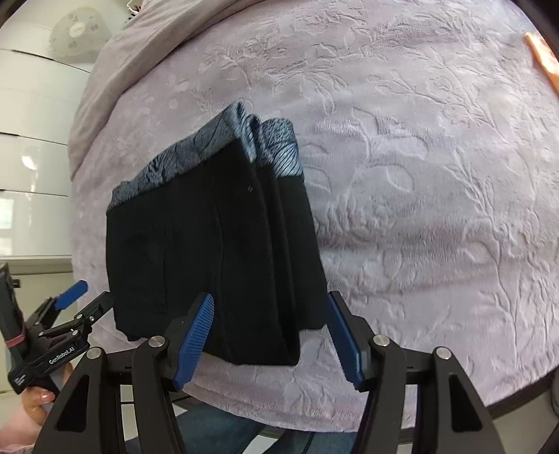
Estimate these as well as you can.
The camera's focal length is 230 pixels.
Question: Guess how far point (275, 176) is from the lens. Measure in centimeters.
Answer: 14.8 cm.

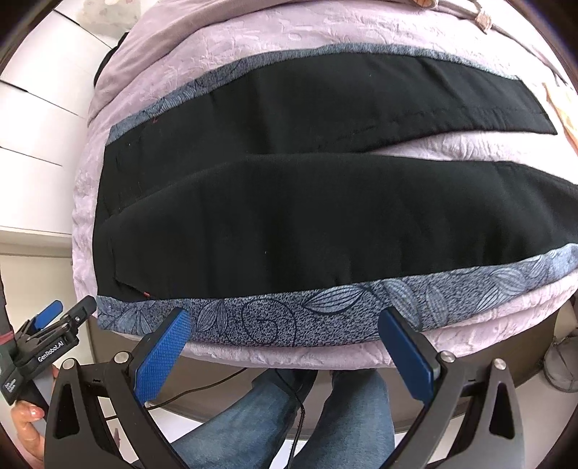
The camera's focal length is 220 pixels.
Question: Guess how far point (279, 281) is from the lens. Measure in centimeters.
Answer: 20.8 cm.

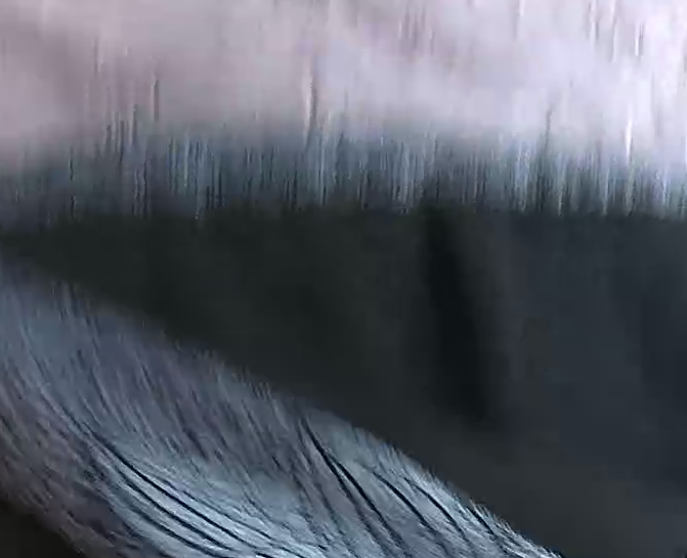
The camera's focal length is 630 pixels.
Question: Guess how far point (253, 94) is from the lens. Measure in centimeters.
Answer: 19.6 cm.

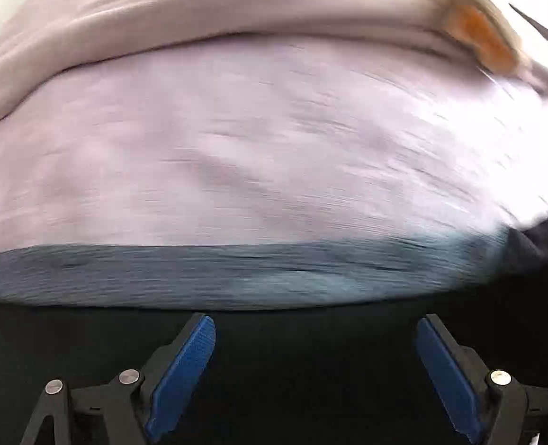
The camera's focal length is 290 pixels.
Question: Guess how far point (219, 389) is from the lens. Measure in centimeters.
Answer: 12.9 cm.

